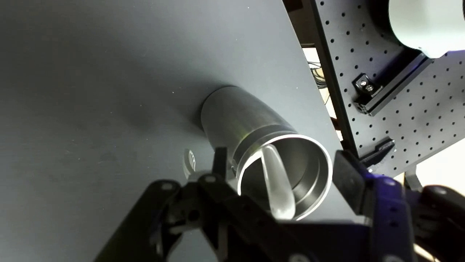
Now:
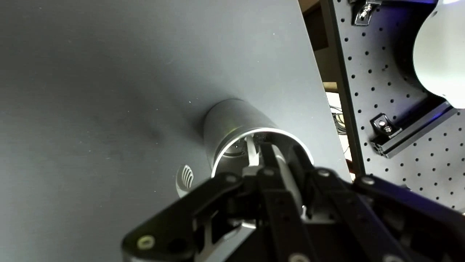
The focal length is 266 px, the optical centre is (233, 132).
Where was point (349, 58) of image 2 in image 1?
[327, 22]
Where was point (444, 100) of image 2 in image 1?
[419, 52]
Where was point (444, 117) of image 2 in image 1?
[421, 68]
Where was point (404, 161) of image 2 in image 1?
[386, 114]
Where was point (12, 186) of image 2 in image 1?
[6, 206]
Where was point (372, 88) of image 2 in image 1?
[352, 50]
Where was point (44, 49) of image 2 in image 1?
[3, 60]
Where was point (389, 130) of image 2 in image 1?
[371, 89]
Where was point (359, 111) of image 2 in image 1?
[340, 74]
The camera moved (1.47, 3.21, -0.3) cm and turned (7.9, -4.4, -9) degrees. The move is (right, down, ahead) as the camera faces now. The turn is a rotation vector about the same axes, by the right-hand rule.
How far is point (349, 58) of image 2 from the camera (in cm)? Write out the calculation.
Match in image 1: (327, 22)
Lens distortion: small
Without the rotation = (327, 22) rotated by (-7.9, 4.4, 9) degrees = (359, 77)
Parallax in y = 77 - 58 = 19 px
Pixels from centre = 77 - 132 = -55 px
Depth = (focal length * move down - pixels from centre * move ahead) / parallax = (266 * 3.21 - (-55) * (-0.3)) / 19 = (853.86 - 16.5) / 19 = 837.36 / 19 = 44.1 cm
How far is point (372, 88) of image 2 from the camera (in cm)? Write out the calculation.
Match in image 1: (352, 50)
Lens distortion: small
Without the rotation = (352, 50) rotated by (-7.9, 4.4, 9) degrees = (382, 107)
Parallax in y = 107 - 88 = 19 px
Pixels from centre = 107 - 132 = -25 px
Depth = (focal length * move down - pixels from centre * move ahead) / parallax = (266 * 3.21 - (-25) * (-0.3)) / 19 = (853.86 - 7.5) / 19 = 846.36 / 19 = 44.5 cm
